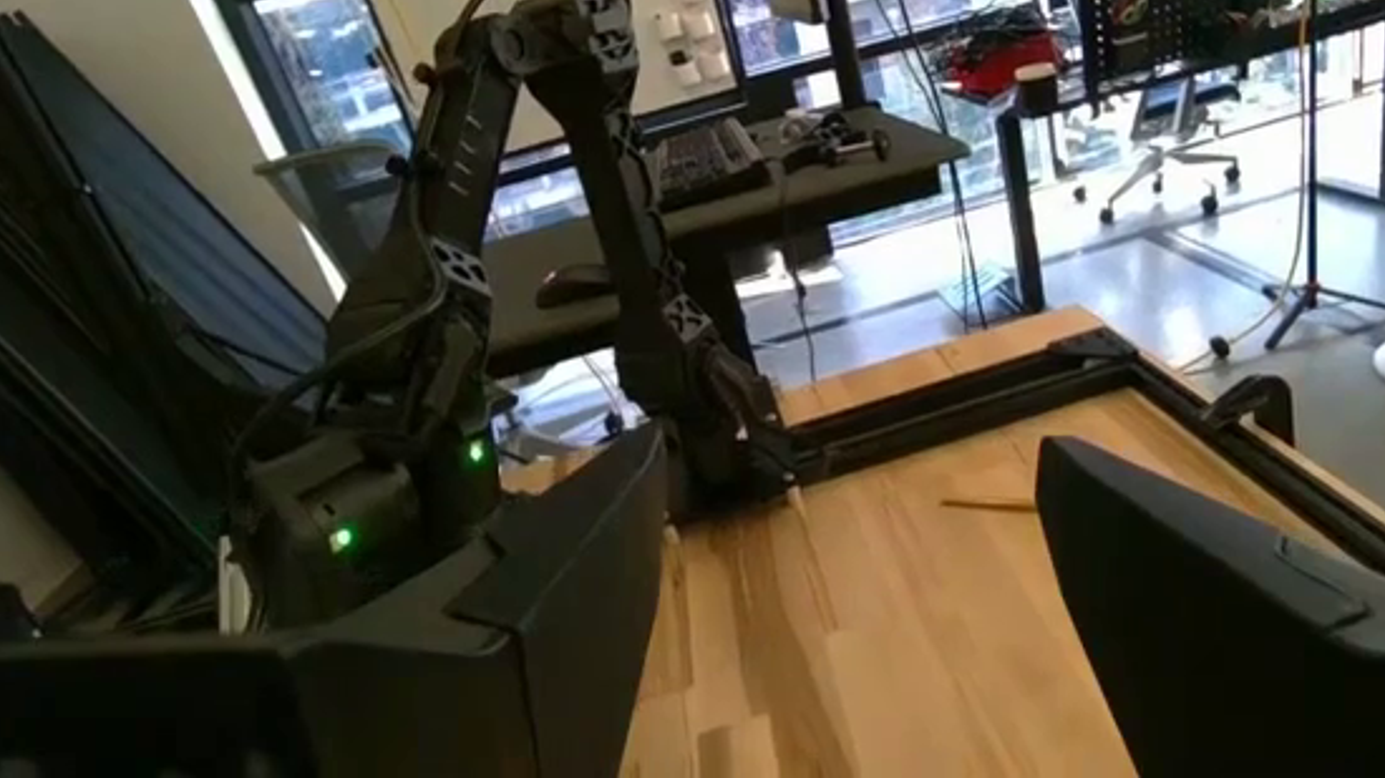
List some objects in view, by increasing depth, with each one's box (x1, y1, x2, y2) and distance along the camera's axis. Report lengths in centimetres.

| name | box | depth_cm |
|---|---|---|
| office chair | [254, 138, 398, 277] | 205.7 |
| computer monitor | [3, 15, 325, 388] | 263.9 |

